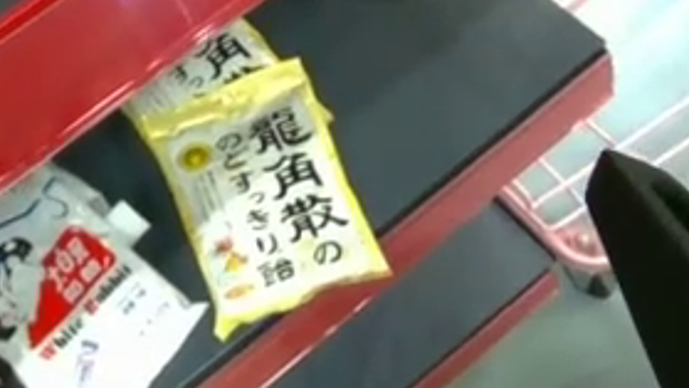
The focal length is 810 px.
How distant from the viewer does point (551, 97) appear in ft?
2.22

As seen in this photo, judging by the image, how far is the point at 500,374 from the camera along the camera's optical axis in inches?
42.66

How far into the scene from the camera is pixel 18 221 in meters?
0.57

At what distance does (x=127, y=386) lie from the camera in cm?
56.4

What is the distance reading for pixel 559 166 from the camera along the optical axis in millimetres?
1140

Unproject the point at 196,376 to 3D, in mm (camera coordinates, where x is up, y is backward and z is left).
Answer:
(-133, -576, 107)

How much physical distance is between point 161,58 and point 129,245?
38.5 centimetres

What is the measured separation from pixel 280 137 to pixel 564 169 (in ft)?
2.01

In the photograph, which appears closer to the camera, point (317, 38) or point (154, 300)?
point (154, 300)

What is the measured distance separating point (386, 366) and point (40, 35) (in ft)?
2.70

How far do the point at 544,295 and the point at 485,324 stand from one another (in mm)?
97

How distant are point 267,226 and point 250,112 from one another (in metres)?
0.10

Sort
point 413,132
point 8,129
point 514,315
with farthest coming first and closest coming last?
point 514,315 > point 413,132 > point 8,129

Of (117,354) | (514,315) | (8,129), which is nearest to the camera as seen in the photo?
(8,129)

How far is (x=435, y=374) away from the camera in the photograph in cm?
98.8

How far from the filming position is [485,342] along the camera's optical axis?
1.02 m

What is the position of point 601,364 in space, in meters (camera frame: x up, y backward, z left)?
(-0.220, -1.093, -0.323)

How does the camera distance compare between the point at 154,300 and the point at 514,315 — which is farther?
the point at 514,315

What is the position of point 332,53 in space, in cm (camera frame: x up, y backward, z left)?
(11.6, -68.7, 1.2)

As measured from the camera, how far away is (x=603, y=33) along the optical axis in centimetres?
125.0

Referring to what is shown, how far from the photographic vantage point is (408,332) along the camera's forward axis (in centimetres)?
99.5

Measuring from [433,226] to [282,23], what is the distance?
215 mm

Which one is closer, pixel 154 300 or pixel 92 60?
pixel 92 60
